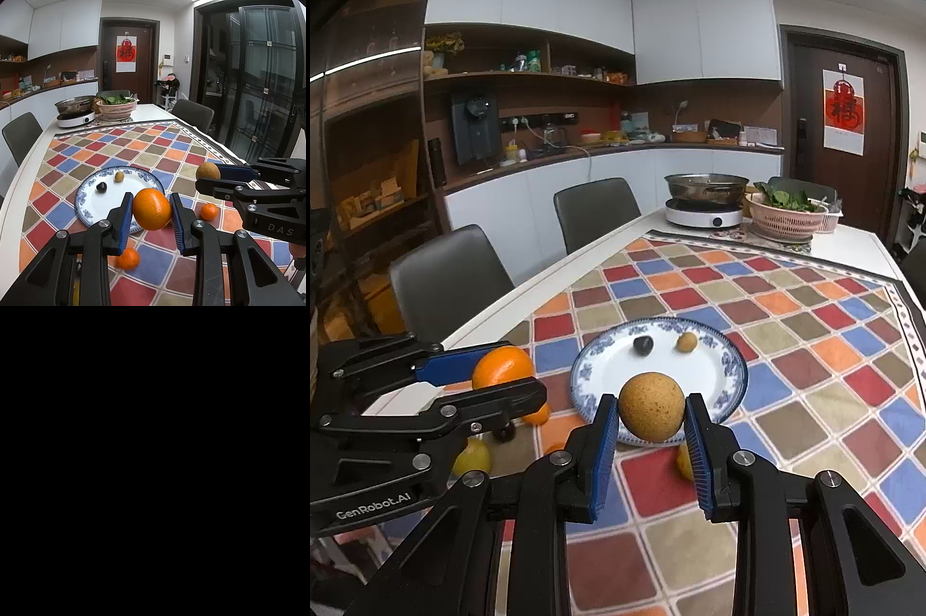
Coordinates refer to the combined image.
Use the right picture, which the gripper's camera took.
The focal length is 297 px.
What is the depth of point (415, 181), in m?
0.708
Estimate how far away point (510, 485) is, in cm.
6.6
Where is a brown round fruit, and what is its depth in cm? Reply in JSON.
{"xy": [652, 406], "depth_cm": 10.7}
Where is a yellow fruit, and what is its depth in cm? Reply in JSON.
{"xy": [473, 457], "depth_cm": 22.9}
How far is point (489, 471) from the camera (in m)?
0.247
